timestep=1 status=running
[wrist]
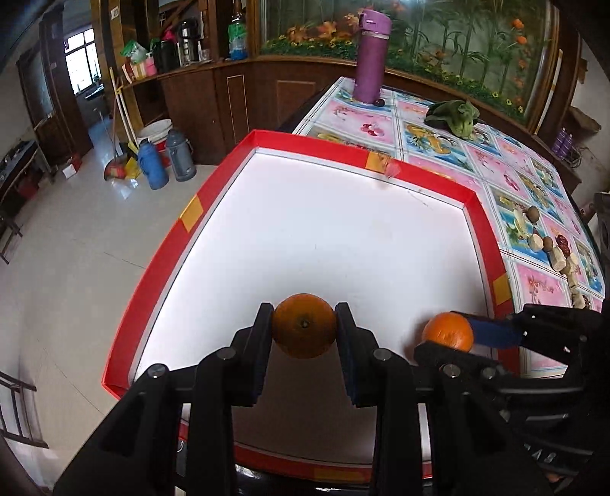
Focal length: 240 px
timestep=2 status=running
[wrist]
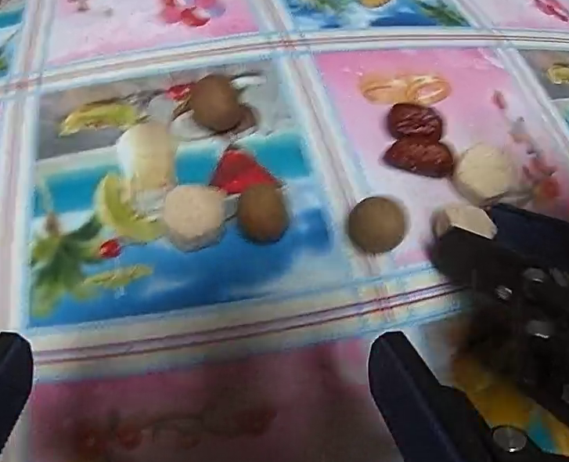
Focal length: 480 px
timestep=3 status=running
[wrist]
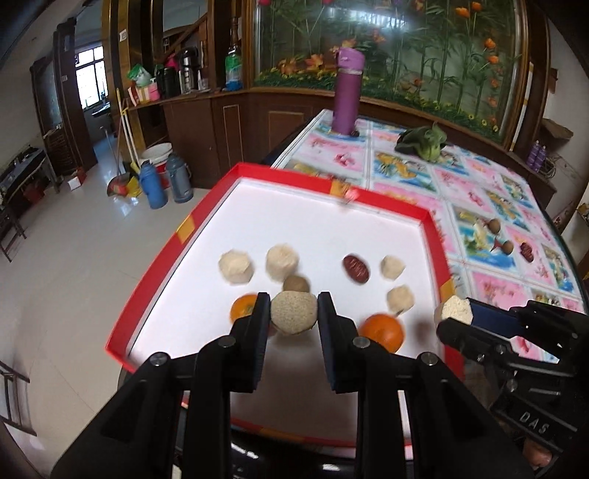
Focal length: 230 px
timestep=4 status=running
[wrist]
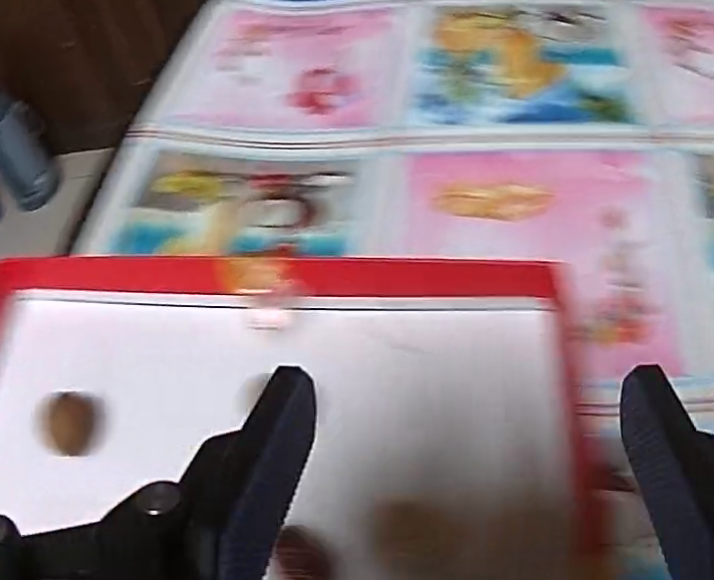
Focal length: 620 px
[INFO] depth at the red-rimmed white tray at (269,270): 23.2 centimeters.
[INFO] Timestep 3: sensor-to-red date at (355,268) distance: 18.7 centimeters.
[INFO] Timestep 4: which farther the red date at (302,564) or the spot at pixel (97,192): The spot at pixel (97,192).
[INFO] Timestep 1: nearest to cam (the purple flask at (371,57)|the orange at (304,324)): The orange.
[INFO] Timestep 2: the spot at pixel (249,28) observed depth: 24.7 centimeters.
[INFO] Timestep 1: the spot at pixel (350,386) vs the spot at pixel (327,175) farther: The spot at pixel (327,175).
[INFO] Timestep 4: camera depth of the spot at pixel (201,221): 29.5 centimeters.
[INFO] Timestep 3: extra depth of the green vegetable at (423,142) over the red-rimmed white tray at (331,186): 13.0 centimeters.
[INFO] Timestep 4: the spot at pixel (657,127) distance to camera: 28.1 centimeters.
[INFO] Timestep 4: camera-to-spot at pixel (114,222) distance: 29.7 centimeters.
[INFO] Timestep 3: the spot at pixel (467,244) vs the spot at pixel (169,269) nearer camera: The spot at pixel (169,269).
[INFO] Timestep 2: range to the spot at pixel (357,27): 25.6 centimeters.
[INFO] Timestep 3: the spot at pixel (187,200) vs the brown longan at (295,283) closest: The brown longan at (295,283).
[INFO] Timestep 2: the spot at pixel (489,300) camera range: 15.5 centimeters.
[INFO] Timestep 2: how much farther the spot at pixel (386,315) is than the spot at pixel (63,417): 3.2 centimeters.
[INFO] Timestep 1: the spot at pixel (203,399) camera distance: 5.3 centimeters.
